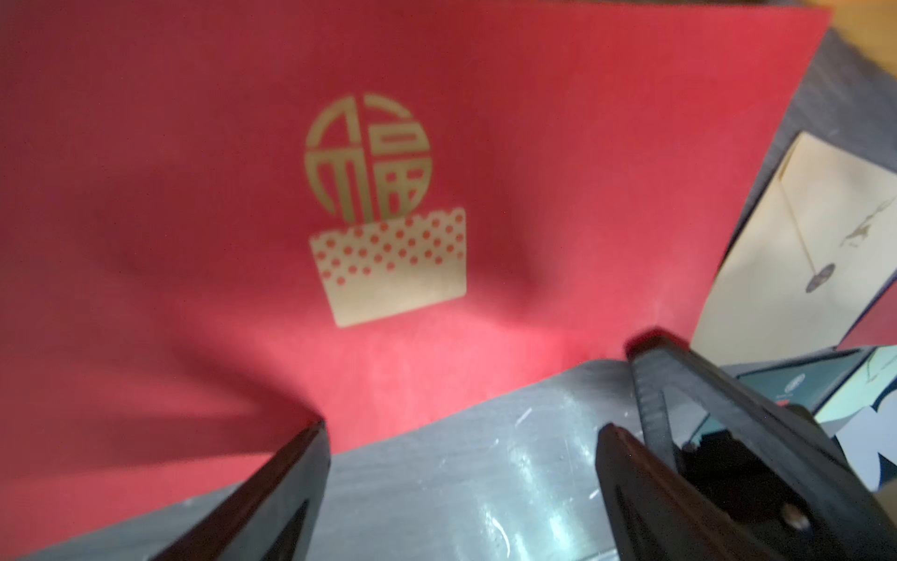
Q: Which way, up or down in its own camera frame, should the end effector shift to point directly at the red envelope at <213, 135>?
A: up
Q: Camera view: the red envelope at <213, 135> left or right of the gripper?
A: left
